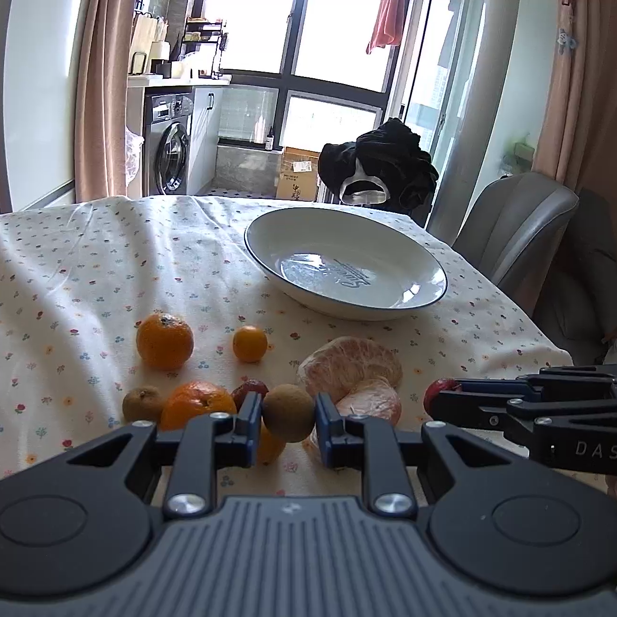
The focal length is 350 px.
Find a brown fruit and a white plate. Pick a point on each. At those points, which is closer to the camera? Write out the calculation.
Brown fruit: at (287, 406), depth ≈ 13.5 cm
White plate: at (348, 266), depth ≈ 38.0 cm
Compare the depths: 13.5 < 38.0
Closer to the camera: brown fruit
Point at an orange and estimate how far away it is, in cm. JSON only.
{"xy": [163, 337], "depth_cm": 21.6}
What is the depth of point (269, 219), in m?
0.373
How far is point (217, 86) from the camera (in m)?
2.088
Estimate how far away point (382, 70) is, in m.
2.148
